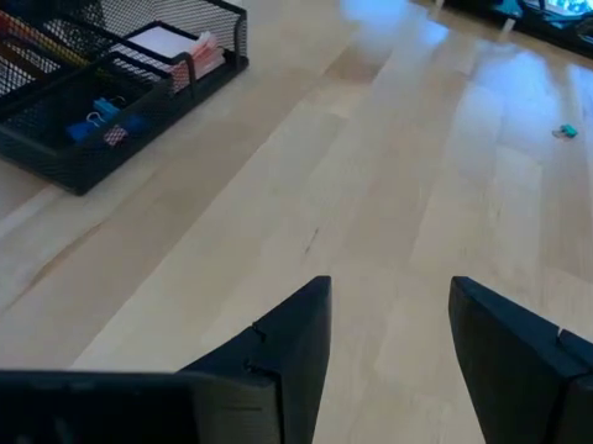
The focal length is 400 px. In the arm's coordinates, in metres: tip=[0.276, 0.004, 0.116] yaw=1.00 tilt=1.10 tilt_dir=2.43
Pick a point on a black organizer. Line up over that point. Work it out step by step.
Black organizer: at (14, 106)
Spot straight below the gripper: (303, 424)
Gap right in the image ≈ -0.211 m
Gap up in the image ≈ 0.178 m
Image right, in the arm's axes = (cos(yaw), sin(yaw)) = (cos(1.00), sin(1.00)) = (0.540, 0.841)
Image up, in the arm's axes = (-sin(yaw), cos(yaw)) = (-0.841, 0.540)
Move = gap right × image right + gap up × image up = -0.211 × (0.540, 0.841) + 0.178 × (-0.841, 0.540) = (-0.264, -0.081) m
New position = tip + move = (0.276, 0.004) + (-0.264, -0.081) = (0.012, -0.077) m
Length of the move = √((-0.264)² + (-0.081)²) = 0.276 m
Lined up before the move (within 0.02 m)? 0.276 ≥ 0.02, so no
